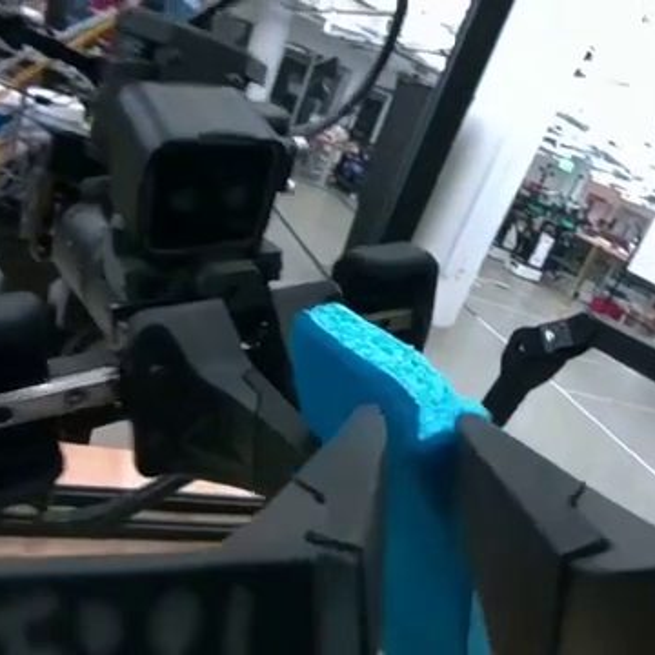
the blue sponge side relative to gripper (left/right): left
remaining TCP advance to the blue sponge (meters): 0.02
